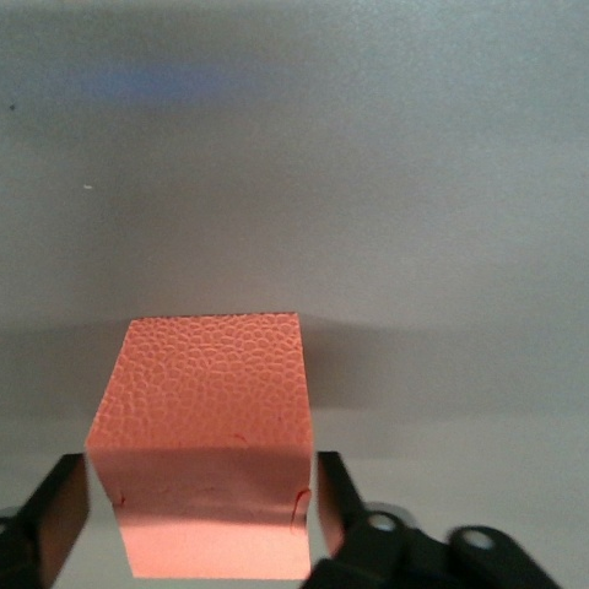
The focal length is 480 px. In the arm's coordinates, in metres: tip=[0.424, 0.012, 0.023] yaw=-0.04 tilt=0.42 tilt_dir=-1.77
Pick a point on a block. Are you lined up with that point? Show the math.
Block: pixel (206, 406)
Spot straight below the gripper: (202, 469)
Gap right in the picture ~ 0.004 m
Gap up in the picture ~ 0.042 m
Picture right, in the arm's axes = (cos(yaw), sin(yaw)) = (cos(-0.04), sin(-0.04)) = (0.999, -0.040)
Picture up, in the arm's axes = (-sin(yaw), cos(yaw)) = (0.040, 0.999)
Move = gap right * picture right + gap up * picture up = 0.004 * (0.999, -0.040) + 0.042 * (0.040, 0.999) = (0.006, 0.042) m
Goal = tip + move = (0.424, 0.012) + (0.006, 0.042) = (0.430, 0.054) m
Distance to move = sqrt(0.006**2 + 0.042**2) = 0.042 m
Lined up (within 0.02 m)? 0.042 >= 0.02, so no
